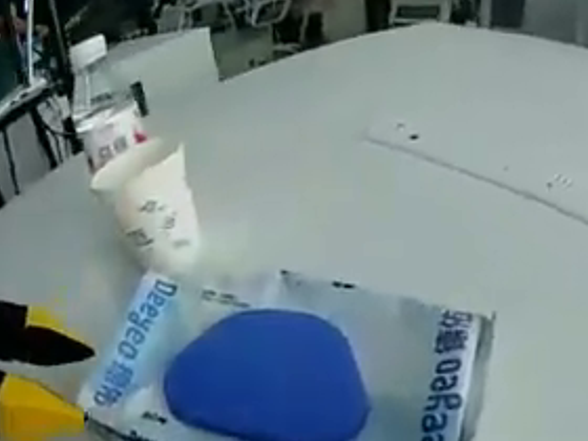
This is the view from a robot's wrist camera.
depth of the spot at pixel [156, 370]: 24.1 centimetres
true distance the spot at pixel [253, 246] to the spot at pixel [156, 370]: 12.5 centimetres
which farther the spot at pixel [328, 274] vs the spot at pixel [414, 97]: the spot at pixel [414, 97]
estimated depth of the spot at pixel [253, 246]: 33.6 centimetres
